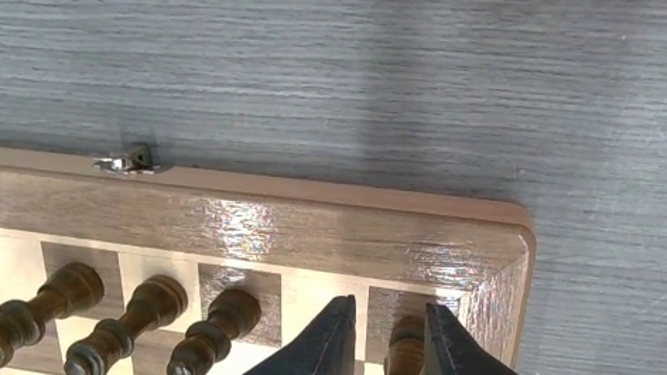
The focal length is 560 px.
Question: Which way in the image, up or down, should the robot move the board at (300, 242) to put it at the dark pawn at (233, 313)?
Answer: down

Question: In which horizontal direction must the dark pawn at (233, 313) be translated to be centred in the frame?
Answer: right

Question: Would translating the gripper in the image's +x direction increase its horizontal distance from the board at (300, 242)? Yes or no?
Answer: yes

